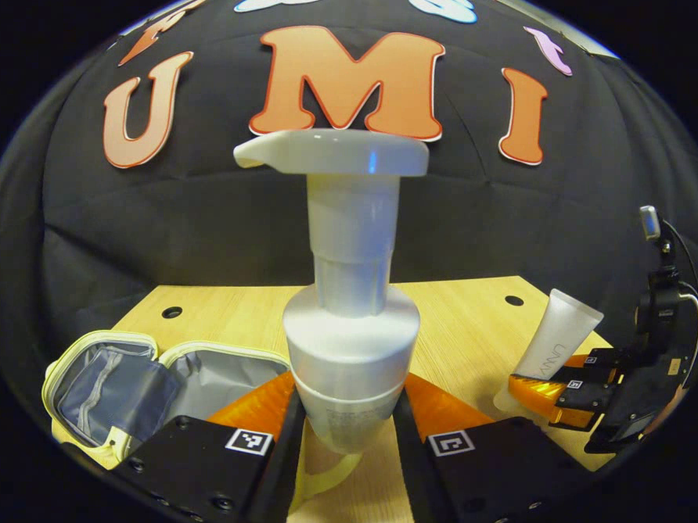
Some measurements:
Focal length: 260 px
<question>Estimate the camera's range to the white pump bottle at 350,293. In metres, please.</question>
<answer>Around 0.075 metres.</answer>
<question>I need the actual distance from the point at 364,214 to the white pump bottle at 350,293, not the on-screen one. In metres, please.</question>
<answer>~0.027 metres</answer>
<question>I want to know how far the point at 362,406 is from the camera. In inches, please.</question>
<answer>Its depth is about 3.3 inches.</answer>
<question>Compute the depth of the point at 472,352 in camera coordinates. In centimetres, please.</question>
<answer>Estimated at 38.2 centimetres.</answer>
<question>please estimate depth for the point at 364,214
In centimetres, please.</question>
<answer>6.3 centimetres.</answer>
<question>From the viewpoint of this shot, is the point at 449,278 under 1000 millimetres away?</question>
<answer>yes</answer>
